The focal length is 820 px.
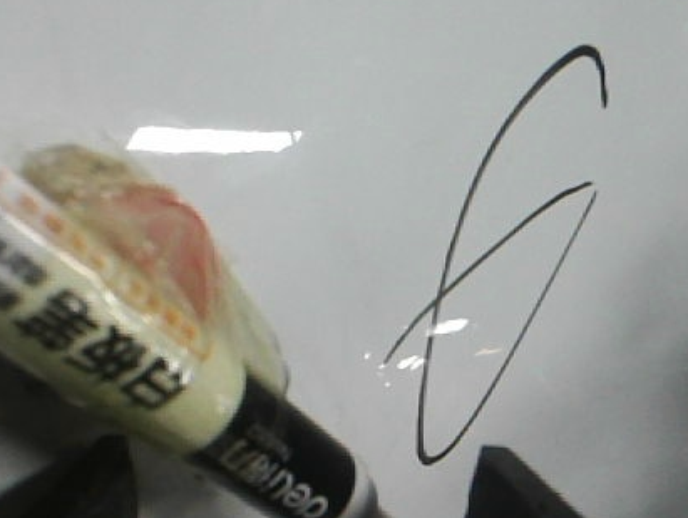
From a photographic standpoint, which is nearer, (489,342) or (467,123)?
(467,123)

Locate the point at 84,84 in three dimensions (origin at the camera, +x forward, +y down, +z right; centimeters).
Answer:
(10.8, -2.3, -3.4)

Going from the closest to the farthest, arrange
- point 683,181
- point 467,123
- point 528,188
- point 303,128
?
point 303,128
point 467,123
point 528,188
point 683,181

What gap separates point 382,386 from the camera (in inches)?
6.57

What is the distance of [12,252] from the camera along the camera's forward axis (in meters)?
0.080

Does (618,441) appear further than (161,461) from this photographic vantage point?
Yes

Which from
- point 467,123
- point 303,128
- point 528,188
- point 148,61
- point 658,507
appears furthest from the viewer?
point 658,507

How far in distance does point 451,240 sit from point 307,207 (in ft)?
0.141

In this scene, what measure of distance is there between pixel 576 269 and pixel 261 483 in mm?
129

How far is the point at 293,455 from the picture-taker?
0.112 metres

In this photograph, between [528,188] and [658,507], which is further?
[658,507]

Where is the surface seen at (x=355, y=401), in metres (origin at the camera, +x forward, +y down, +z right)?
(0.162, 0.028, 0.002)

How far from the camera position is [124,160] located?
0.375 ft

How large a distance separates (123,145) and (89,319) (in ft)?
0.114

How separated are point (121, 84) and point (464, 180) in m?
0.082

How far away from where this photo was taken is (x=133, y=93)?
0.370ft

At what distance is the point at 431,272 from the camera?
0.170 metres

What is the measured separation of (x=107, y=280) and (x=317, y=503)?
4.8 centimetres

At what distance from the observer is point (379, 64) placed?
147 mm

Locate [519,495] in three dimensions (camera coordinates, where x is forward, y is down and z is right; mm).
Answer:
(99, 28, 21)

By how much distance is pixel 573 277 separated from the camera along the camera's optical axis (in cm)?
21.4

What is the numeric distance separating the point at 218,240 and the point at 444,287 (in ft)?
0.203

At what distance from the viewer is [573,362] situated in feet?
0.735
